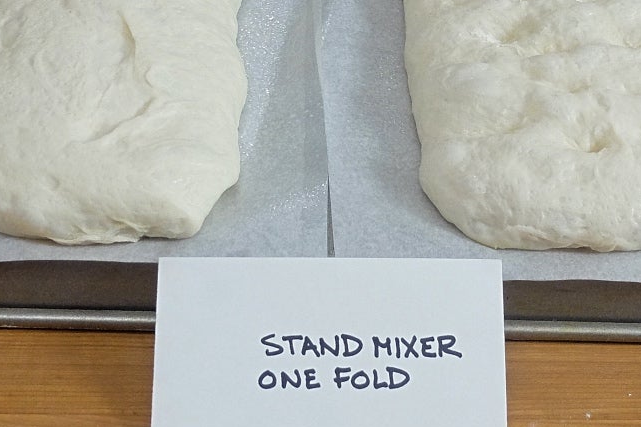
- the smooth dough loaf seen at (98, 43) range from camera: 26.0 inches
- depth at the handwritten sign card seen at (328, 361): 23.3 inches
- the parchment paper seen at (368, 100) camera distance: 27.7 inches
